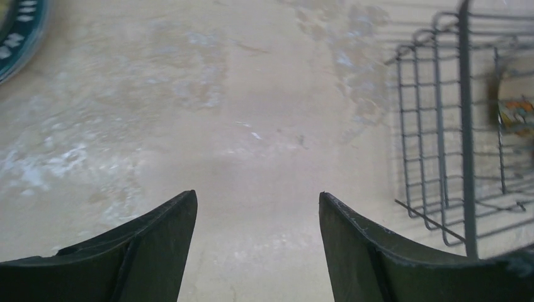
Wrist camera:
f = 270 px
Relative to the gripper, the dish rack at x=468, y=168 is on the right.
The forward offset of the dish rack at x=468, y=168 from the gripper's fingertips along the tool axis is 6.5 cm.
